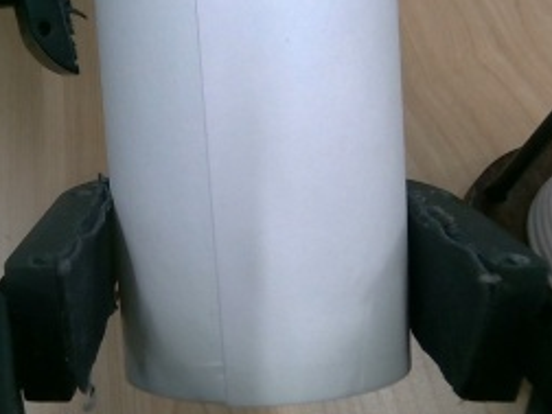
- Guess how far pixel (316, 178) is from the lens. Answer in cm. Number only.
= 7.7
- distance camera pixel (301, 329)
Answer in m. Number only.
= 0.077
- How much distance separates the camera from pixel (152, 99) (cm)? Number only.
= 7.6
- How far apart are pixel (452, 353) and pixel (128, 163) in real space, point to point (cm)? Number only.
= 6.1
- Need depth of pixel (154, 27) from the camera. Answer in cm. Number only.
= 7.4
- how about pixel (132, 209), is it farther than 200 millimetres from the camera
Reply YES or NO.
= NO
